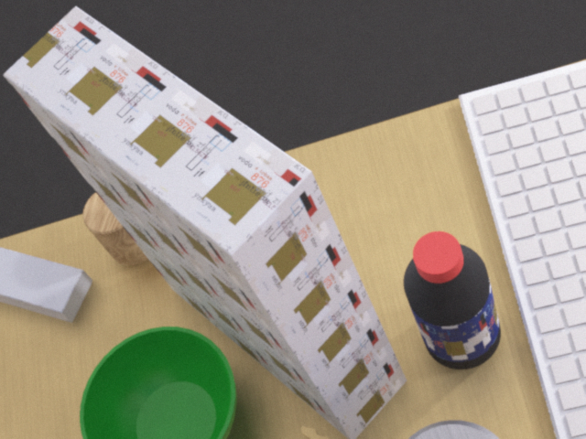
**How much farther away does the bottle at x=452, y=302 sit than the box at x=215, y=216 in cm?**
15.5 centimeters

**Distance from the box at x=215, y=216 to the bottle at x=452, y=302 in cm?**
21.5 centimeters

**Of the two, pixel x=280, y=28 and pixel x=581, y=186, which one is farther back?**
Pixel x=280, y=28

